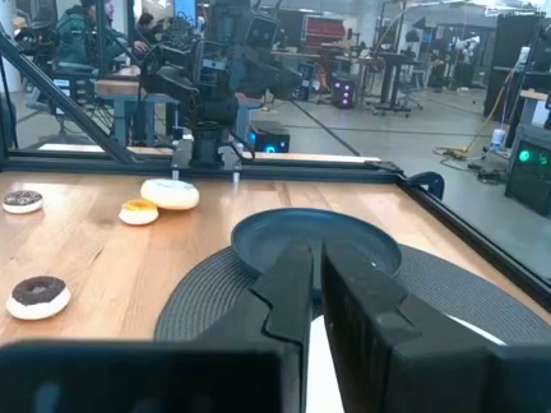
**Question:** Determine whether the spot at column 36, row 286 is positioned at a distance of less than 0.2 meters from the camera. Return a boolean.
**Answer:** false

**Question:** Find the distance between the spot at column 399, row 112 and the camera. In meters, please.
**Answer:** 4.171 meters

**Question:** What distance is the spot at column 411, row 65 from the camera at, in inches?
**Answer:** 160.8 inches

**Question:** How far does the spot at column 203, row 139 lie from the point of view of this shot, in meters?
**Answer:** 0.713 meters

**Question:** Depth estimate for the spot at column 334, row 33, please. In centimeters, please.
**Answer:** 394.8 centimeters

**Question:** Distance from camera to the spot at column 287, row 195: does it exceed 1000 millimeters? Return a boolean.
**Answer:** false

